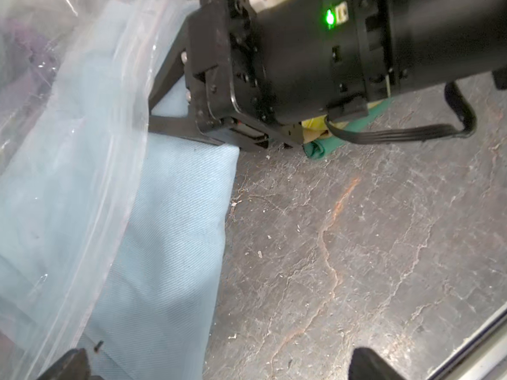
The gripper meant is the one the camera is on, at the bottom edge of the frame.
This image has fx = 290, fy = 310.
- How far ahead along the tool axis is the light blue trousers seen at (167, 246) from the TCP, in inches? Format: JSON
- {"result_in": 3.5}
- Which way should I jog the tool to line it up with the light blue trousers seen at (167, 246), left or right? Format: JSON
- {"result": "left"}
